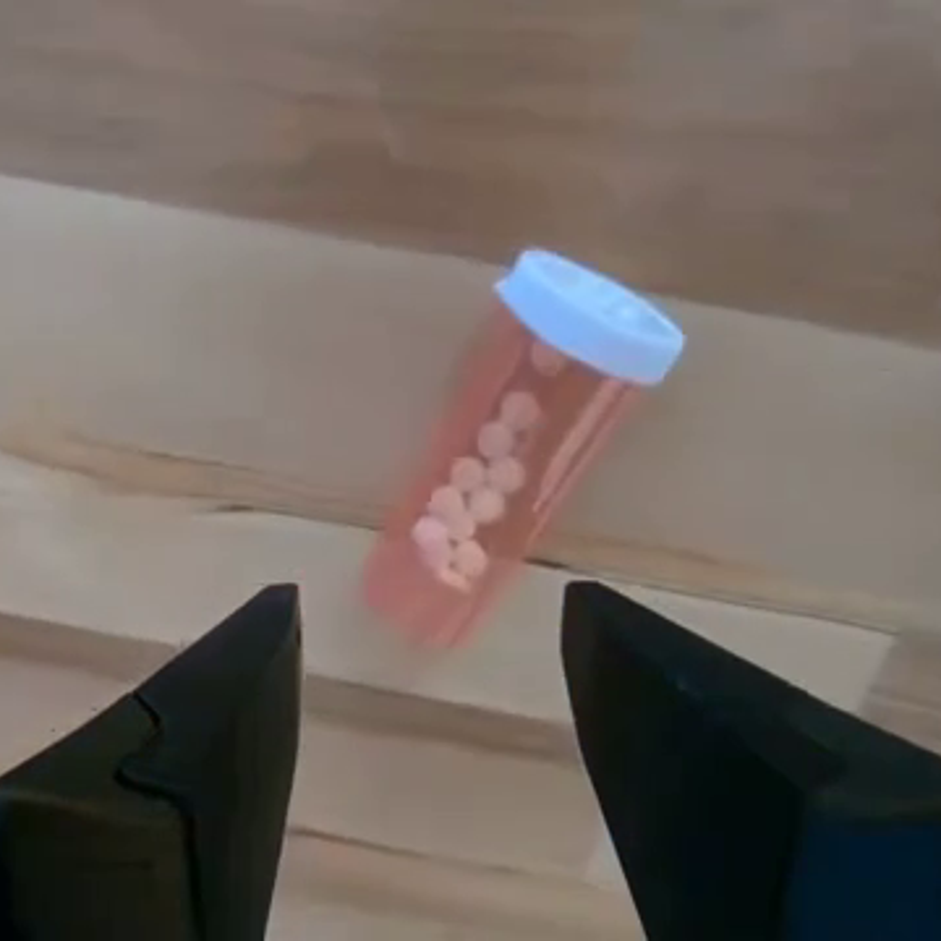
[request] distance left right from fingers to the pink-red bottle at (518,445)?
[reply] 0.016 meters to the right.
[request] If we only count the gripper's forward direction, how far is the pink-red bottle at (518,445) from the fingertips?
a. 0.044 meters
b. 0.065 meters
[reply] a
